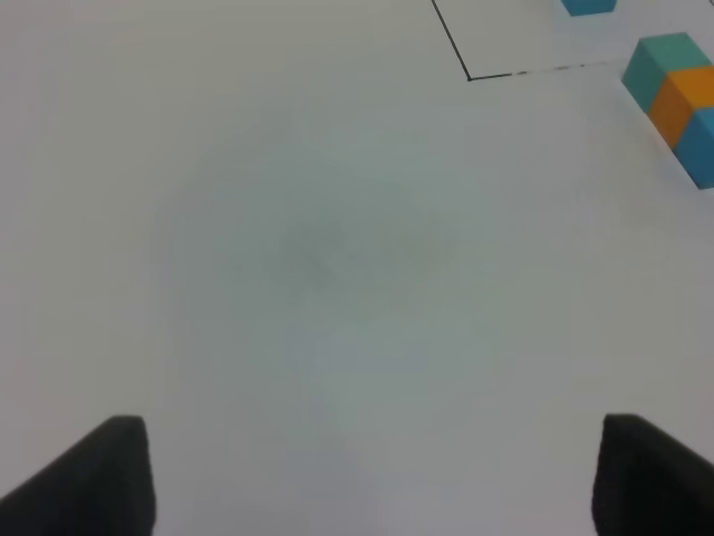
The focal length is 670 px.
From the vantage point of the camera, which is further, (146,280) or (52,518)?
(146,280)

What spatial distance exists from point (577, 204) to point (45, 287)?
1.144 ft

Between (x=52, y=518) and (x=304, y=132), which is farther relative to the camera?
(x=304, y=132)

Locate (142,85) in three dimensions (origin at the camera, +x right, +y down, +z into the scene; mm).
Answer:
(-166, -141, 514)

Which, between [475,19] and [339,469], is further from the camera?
[475,19]

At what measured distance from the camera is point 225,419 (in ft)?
1.191

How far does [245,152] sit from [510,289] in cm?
20.7

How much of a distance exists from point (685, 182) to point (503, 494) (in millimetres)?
279

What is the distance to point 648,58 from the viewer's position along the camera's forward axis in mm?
511

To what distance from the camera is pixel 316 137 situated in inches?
19.43

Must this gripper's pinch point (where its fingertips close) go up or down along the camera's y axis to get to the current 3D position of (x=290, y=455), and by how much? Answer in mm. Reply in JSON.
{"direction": "down", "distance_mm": 65}

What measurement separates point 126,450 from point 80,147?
1.378 ft

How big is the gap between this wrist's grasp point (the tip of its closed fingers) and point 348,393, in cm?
25.6

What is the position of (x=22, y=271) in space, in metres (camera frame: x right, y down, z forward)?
(-0.203, 0.000, 0.409)

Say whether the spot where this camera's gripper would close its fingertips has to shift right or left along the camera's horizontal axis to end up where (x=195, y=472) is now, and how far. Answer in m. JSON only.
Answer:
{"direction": "left", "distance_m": 0.031}

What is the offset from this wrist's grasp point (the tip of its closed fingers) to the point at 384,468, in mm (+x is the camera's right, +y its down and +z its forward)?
(8, 72, 230)

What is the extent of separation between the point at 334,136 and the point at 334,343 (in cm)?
17.3

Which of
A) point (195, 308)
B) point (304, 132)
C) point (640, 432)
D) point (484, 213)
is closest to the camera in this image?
point (640, 432)

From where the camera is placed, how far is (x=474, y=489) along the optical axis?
0.350 m

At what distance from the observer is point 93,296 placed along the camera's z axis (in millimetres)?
402

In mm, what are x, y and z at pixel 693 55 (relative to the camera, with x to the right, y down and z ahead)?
(248, -163, 512)

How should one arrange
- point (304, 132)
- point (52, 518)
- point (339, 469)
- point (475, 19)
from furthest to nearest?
point (475, 19), point (304, 132), point (339, 469), point (52, 518)

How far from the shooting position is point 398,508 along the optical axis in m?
0.342

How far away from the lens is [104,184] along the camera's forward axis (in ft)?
1.487

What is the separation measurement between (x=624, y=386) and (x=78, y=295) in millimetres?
322

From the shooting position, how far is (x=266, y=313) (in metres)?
0.404

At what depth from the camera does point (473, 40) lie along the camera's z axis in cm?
57.4
